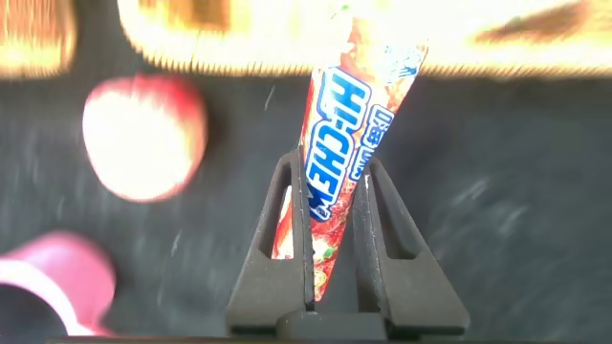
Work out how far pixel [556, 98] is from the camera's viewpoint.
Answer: 0.203 metres
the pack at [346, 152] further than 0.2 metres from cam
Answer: no
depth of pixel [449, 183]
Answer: 0.225 metres
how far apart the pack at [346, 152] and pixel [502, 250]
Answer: 0.204 metres
